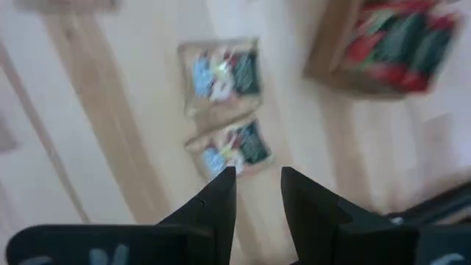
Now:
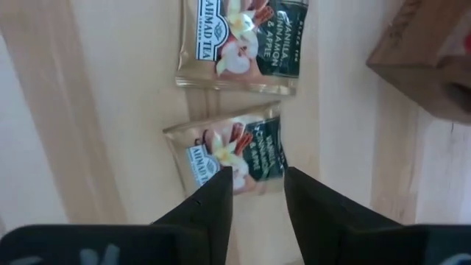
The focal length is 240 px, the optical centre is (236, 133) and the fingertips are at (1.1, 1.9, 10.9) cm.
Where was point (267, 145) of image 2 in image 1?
[253, 139]
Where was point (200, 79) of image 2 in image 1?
[201, 107]
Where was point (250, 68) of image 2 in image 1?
[230, 94]
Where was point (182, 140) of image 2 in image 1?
[197, 148]
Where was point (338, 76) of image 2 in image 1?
[286, 88]
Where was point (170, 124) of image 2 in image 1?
[187, 139]
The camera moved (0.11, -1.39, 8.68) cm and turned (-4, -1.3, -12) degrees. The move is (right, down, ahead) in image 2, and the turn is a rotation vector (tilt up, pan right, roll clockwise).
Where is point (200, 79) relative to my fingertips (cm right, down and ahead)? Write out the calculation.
Match in image 1: (201, 107)
Lens distortion: small
With the camera's turn undone = (201, 107) rotated by (4, 1.3, 12) degrees = (214, 84)
Parallax in x = 214 - 200 = 14 px
Pixels from centre = 214 - 236 = -22 px
Depth = (focal length · move right - pixels from centre · move ahead) / parallax = (240 · 0.11 - (-22) · 8.68) / 14 = (26.4 - (-190.96)) / 14 = 217.36 / 14 = 15.5 cm
Right of the camera = (x - centre x) · depth / focal length = (200 - 236) · 15.5 / 240 = -2.3 cm
Down from the camera = (y - centre y) · depth / focal length = (79 - 133) · 15.5 / 240 = -3.5 cm
From the fingertips = (right, down, depth) - fingertips = (-2.3, -3.5, 15.5) - (1.1, 1.9, 10.9) = (-3.4, -5.4, 4.6) cm
Would closing now pinch that exact spot? no
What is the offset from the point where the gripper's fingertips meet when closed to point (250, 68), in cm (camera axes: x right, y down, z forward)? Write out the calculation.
Match in image 1: (230, 94)
Lens distortion: small
With the camera's turn undone = (230, 94) rotated by (4, 1.3, 12) degrees = (245, 77)
Parallax in y = 77 - 68 = 9 px, too small to triangulate
Depth by eye ≈ 14.7 cm
Right of the camera = (x - centre x) · depth / focal length = (250 - 236) · 14.7 / 240 = 0.9 cm
Down from the camera = (y - centre y) · depth / focal length = (68 - 133) · 14.7 / 240 = -4.0 cm
From the fingertips = (right, down, depth) - fingertips = (0.9, -4.0, 14.7) - (1.1, 1.9, 10.9) = (-0.2, -5.9, 3.8) cm
Would closing now pinch that exact spot? no
